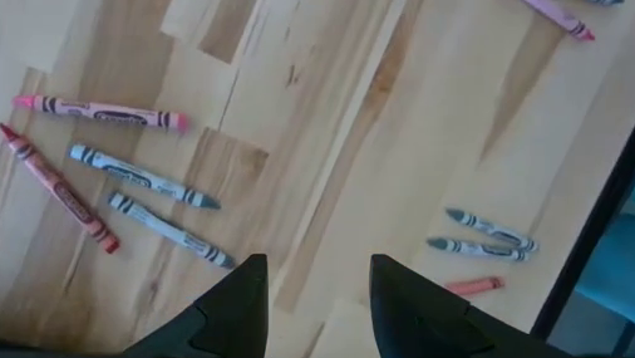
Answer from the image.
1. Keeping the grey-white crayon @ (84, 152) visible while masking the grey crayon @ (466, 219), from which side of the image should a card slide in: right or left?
right
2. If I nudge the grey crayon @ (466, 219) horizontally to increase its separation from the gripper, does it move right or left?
right
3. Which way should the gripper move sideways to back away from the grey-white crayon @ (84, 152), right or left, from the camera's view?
right
